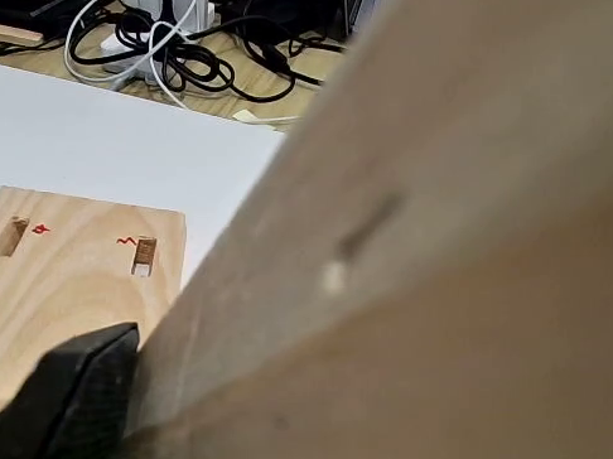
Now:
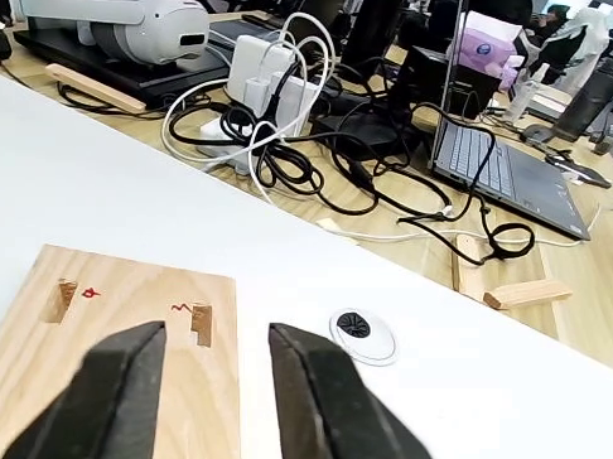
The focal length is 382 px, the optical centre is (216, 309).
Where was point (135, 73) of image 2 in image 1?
[24, 4]
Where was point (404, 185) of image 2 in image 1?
[322, 60]
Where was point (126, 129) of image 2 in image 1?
[29, 65]
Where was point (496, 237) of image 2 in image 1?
hidden
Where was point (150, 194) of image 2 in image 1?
[64, 126]
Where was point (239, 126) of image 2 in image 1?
[136, 34]
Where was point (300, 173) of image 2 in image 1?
[208, 69]
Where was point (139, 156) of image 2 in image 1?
[46, 90]
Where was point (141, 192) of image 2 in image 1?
[55, 125]
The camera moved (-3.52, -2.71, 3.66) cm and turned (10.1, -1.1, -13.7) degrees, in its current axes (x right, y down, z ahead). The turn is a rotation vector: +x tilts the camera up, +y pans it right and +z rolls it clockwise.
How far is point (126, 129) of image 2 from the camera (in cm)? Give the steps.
Match in image 1: (29, 65)
Lens distortion: small
Without the rotation = (29, 65) rotated by (-10.1, 1.1, 13.7) degrees = (104, 121)
Shift in x = 104 − 126 = -22 px
Pixels from centre = 104 − 216 = -112 px
Depth = (focal length × move right − pixels from centre × move ahead) / shift = (382 × (-3.52) − (-112) × 3.66) / (-22) = (-1344.64 − (-409.92)) / (-22) = -934.72 / (-22) = 42.5 cm
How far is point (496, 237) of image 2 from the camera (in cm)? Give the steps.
Match in image 1: hidden, so can't triangulate
Estimated depth ≈ 41.5 cm
